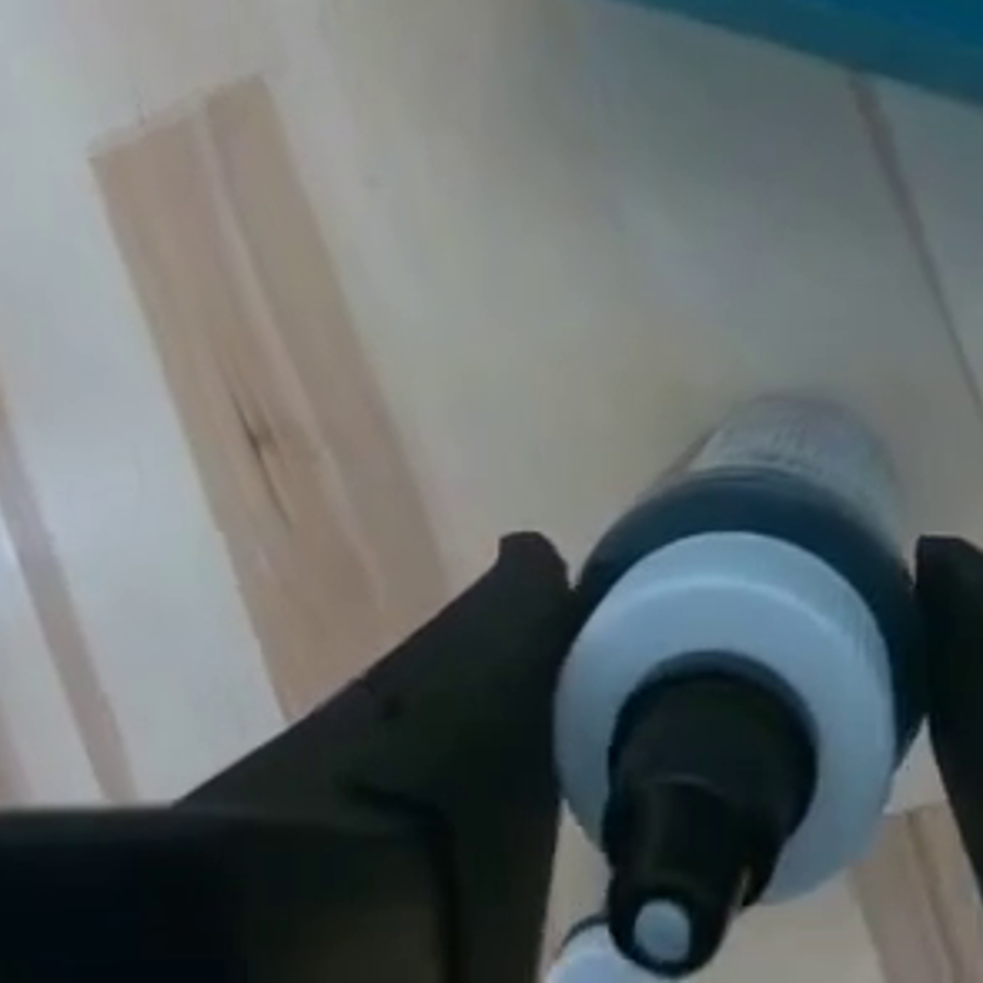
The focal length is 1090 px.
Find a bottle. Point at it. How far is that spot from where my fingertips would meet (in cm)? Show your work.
Where the fingertips would meet: at (744, 577), depth ~ 10.9 cm
Bottle: at (737, 697), depth ~ 8.0 cm
Ahead = object depth - fingertip depth = 8.0 - 10.9 = -2.9 cm
Right of the fingertips ~ -0.3 cm
Down from the fingertips ~ 0.4 cm
Distance = sqrt(ahead**2 + right**2 + down**2) = sqrt((-2.9)**2 + (-0.3)**2 + 0.4**2) = 2.9 cm
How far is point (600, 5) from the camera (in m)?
0.18
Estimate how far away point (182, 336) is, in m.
0.20
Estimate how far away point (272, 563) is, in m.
0.20
